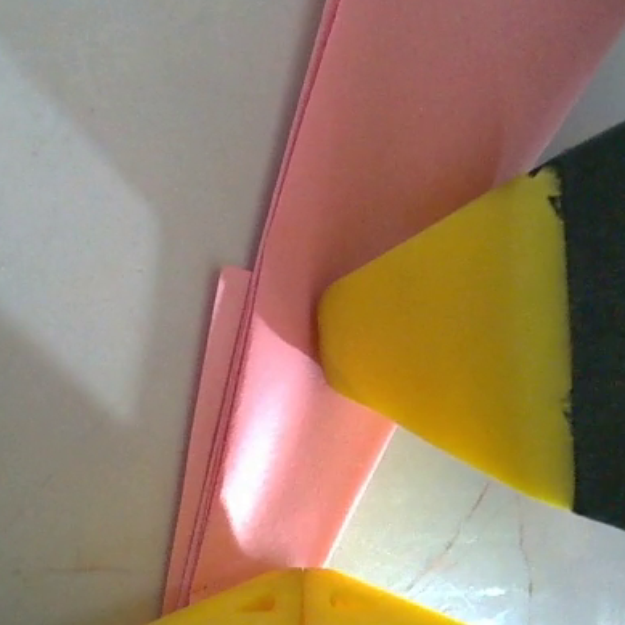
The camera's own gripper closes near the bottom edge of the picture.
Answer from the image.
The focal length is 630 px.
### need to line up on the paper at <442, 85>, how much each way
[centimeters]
2.3 to the right, then 6.9 up

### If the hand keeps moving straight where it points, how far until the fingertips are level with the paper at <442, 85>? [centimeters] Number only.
4.2

